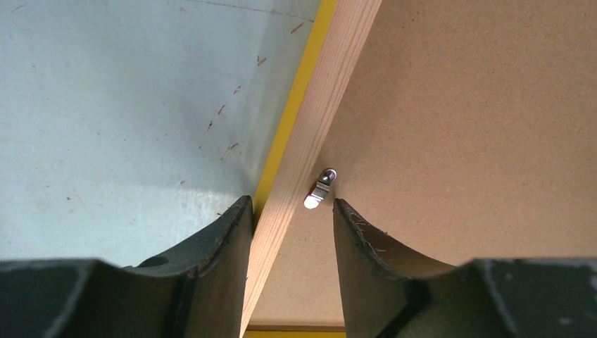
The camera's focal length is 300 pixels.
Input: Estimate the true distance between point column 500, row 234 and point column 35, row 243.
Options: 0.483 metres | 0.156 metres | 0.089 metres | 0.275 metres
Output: 0.275 metres
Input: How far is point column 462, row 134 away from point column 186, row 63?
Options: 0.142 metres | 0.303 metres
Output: 0.142 metres
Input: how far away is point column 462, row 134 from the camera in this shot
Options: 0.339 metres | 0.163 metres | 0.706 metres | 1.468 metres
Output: 0.163 metres
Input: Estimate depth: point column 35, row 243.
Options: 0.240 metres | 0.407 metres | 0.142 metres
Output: 0.142 metres
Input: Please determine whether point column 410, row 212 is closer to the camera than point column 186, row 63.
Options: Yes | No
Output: No
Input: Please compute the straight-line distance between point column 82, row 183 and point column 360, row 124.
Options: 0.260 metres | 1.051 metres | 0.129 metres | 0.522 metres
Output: 0.129 metres
